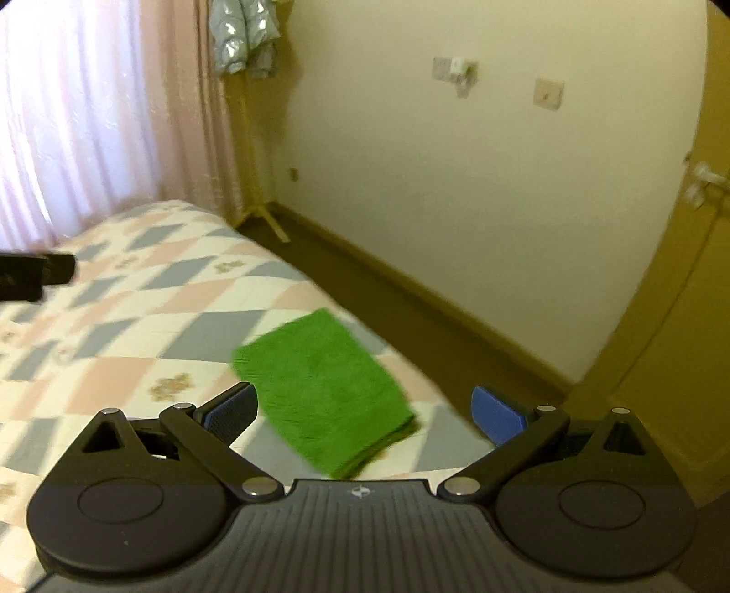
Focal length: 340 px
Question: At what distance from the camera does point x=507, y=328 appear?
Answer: around 52.2 inches

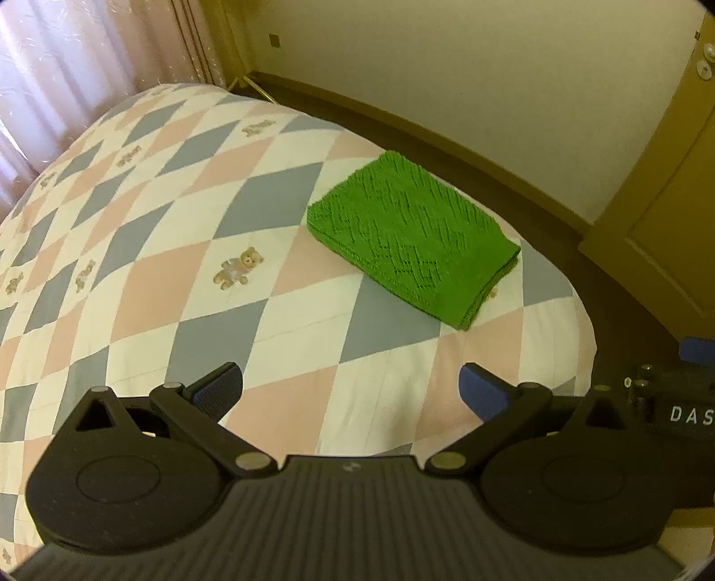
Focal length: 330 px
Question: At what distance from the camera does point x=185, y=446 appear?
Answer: around 2.4 inches

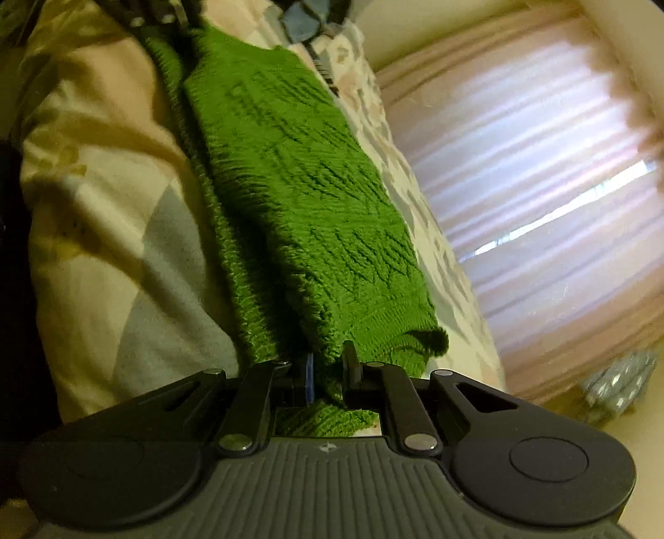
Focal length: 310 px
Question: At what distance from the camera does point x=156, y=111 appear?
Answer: around 5.4 inches

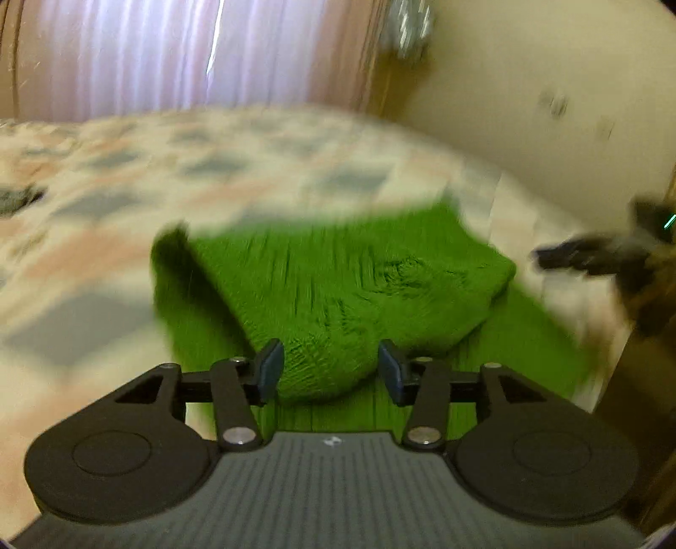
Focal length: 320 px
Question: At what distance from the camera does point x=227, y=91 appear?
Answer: around 60.5 inches

